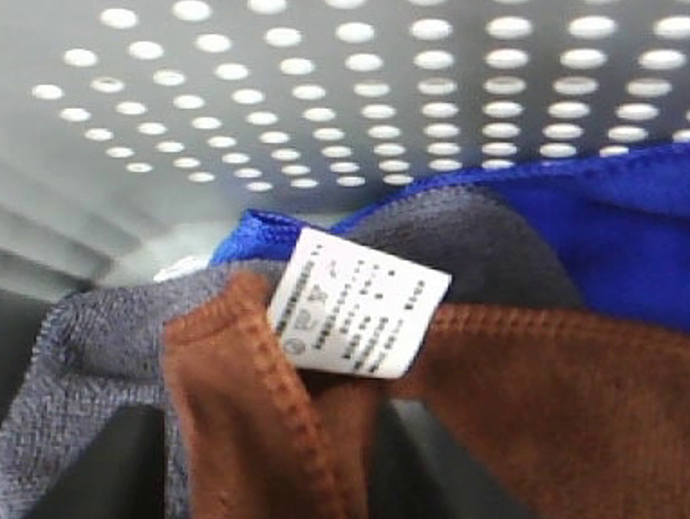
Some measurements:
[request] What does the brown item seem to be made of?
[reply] Soft fabric
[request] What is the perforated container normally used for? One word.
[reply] Storage
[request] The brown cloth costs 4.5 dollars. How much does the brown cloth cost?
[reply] The brown cloth costs 4.5 dollars.
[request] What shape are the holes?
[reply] Oval or round
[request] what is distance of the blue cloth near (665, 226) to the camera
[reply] Roughly 0.176 m.
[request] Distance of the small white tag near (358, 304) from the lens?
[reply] Roughly 0.150 m.
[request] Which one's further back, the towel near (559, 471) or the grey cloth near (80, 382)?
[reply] The grey cloth.
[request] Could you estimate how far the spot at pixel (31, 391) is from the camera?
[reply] Roughly 0.178 m.
